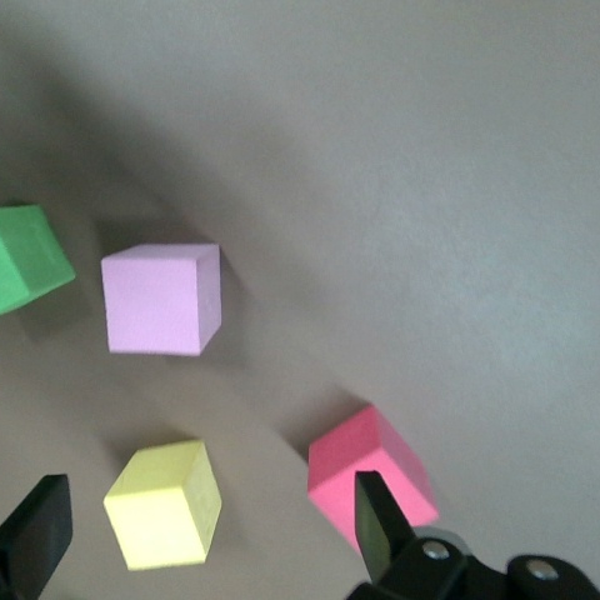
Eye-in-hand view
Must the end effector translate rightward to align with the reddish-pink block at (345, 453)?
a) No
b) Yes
b) Yes
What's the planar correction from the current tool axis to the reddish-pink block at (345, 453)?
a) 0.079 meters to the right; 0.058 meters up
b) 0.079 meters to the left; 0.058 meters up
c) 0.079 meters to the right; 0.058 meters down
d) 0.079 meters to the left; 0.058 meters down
c) 0.079 meters to the right; 0.058 meters down
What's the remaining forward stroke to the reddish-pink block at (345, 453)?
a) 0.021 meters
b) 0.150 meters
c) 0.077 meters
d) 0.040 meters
b) 0.150 meters
